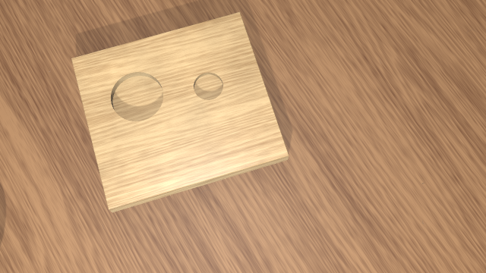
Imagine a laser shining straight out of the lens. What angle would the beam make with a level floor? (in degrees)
73 degrees
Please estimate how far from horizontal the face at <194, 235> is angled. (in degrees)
0 degrees
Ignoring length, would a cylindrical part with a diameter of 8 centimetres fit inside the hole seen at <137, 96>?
Nope
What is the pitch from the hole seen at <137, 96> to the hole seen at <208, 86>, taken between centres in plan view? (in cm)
7 centimetres
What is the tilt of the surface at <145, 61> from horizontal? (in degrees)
0 degrees
